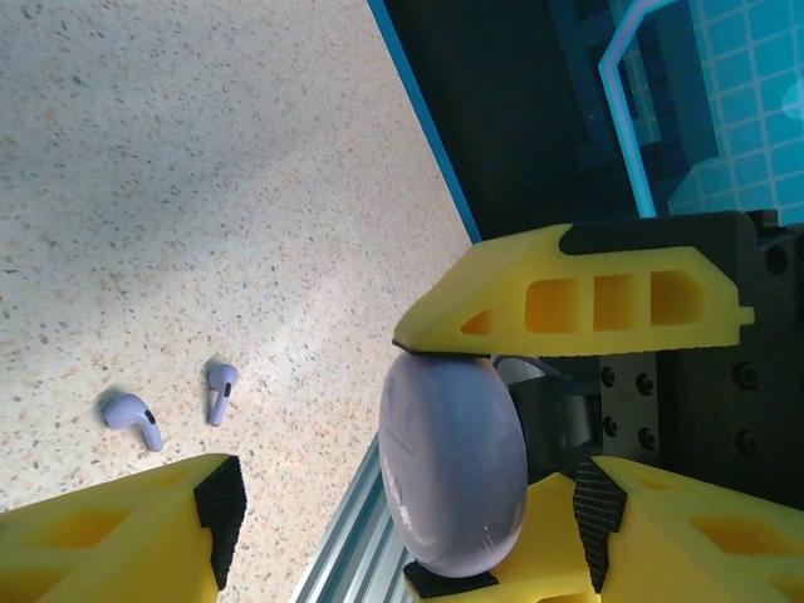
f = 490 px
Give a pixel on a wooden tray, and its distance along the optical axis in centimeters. can't see any wooden tray
wrist cam: the lilac case near (452, 478) above or below the jaws' center line, how far 0.5 centimeters up
